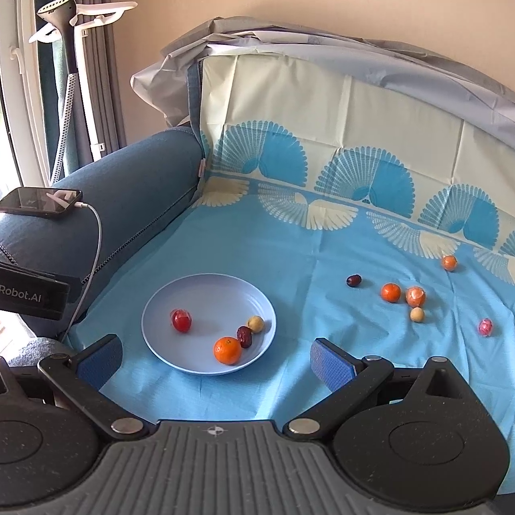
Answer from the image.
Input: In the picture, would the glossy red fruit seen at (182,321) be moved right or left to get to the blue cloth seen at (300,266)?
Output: right
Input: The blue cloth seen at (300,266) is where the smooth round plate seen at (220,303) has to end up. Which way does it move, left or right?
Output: right
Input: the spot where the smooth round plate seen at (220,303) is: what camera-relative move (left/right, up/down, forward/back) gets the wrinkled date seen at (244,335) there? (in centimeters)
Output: left: 3 centimetres / up: 4 centimetres / forward: 7 centimetres
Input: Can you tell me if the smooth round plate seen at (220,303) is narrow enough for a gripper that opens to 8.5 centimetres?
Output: no
